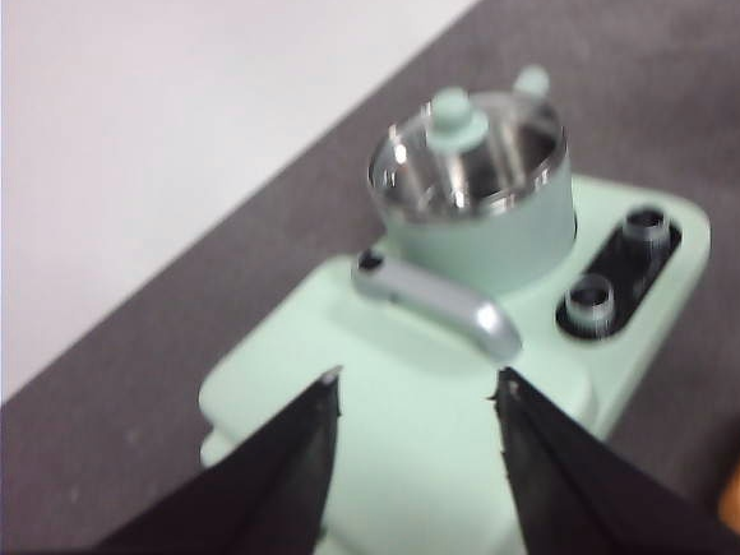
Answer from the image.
**Does the mint-green small steamer @ (480, 225) lie left or right of the jaws?**
right

**how far do I still have to push forward to be even with the mint-green small steamer @ (480, 225)
I need it in m.**
0.281 m

